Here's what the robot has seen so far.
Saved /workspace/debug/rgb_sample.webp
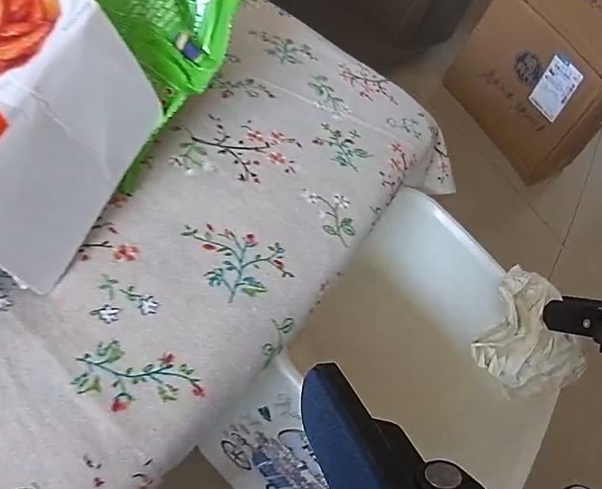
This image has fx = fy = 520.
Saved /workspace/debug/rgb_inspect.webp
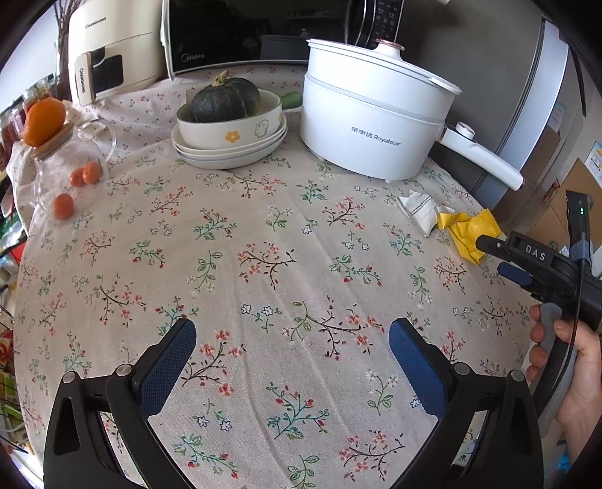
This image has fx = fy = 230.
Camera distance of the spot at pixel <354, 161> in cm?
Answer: 27.5 cm or so.
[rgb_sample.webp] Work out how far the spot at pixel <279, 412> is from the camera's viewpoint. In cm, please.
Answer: It's roughly 32.7 cm from the lens.
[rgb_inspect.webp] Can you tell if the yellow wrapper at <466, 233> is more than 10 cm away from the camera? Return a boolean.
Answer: True
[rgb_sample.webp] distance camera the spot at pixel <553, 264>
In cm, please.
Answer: That's 99.2 cm.
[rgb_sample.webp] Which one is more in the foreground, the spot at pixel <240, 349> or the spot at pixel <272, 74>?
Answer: I'd say the spot at pixel <240, 349>.
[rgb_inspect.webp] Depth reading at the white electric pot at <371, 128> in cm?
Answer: 23.0 cm from the camera.
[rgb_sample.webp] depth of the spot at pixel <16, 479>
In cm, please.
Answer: Its depth is about 15.3 cm.
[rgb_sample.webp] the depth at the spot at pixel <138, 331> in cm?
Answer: 20.7 cm from the camera.
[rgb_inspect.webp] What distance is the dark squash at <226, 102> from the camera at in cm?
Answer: It's about 22.4 cm away.
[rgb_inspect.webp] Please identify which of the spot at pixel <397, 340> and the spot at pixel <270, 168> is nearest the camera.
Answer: It looks like the spot at pixel <397, 340> is nearer.
